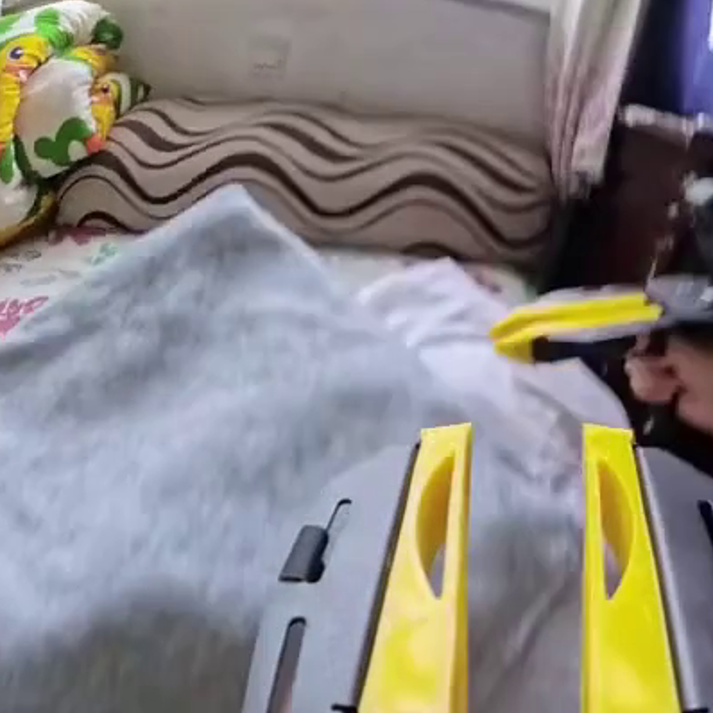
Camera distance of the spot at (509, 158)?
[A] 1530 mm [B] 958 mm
B
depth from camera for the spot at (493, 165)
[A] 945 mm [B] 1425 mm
A
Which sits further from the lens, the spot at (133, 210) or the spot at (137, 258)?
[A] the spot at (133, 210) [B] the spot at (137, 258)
A
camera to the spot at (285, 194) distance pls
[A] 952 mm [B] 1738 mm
A
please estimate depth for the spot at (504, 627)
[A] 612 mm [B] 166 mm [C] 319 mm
B
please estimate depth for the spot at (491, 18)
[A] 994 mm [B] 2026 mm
A
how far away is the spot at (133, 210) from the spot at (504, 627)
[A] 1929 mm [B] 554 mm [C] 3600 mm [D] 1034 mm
D
